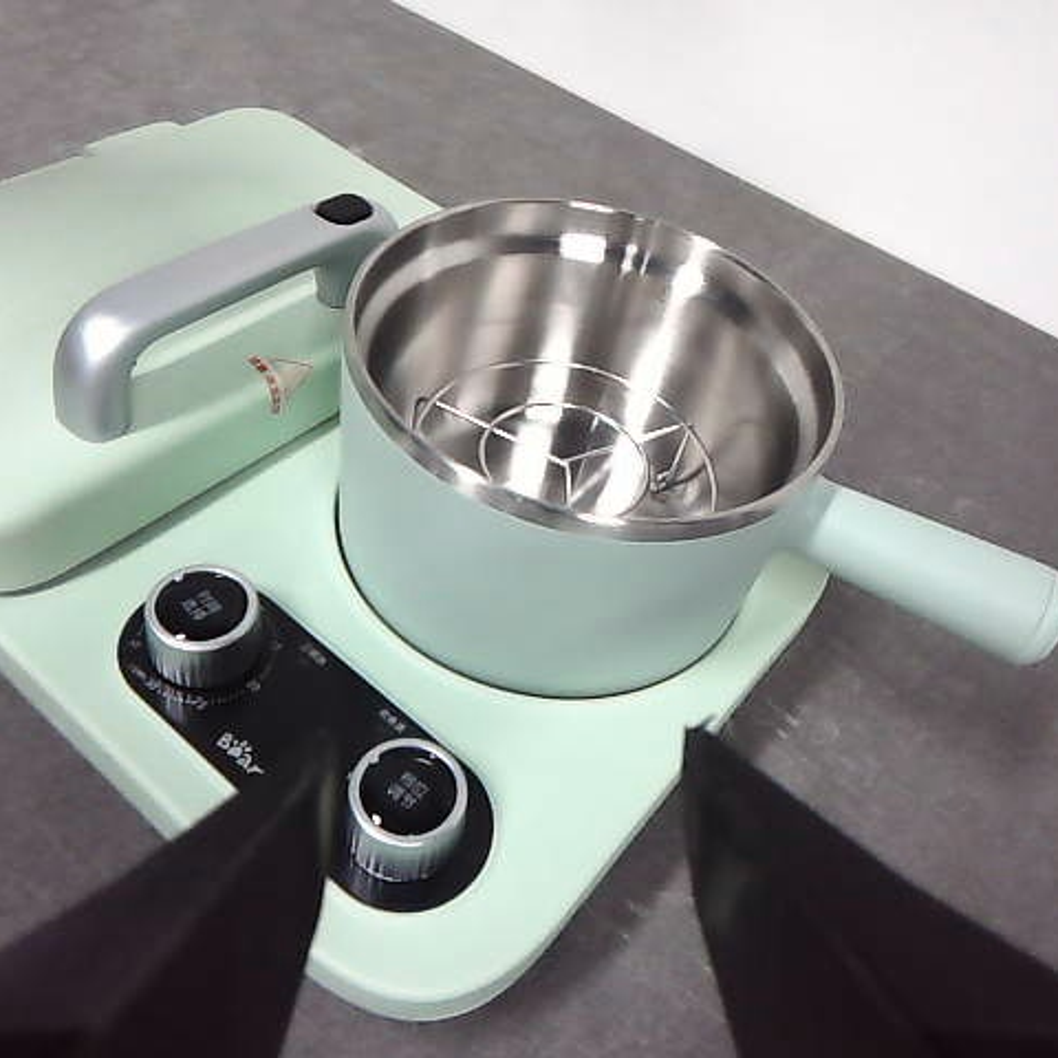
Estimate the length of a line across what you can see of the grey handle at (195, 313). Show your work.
Physical size ≈ 13.1 cm
Edge pixels: (53, 398), (377, 206)
Size in the image = √((377 - 53)² + (398 - 206)²) = 377 px
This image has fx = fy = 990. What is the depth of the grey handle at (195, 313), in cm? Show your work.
Distance from the camera = focal length · physical size / size in the image = 990 · 13.1 / 377 = 34.4 cm
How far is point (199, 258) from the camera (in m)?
0.324
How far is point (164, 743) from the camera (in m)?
0.288
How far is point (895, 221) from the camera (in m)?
0.653
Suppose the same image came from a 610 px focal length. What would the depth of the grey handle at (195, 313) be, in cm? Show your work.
Distance from the camera = focal length · physical size / size in the image = 610 · 13.1 / 377 = 21.2 cm
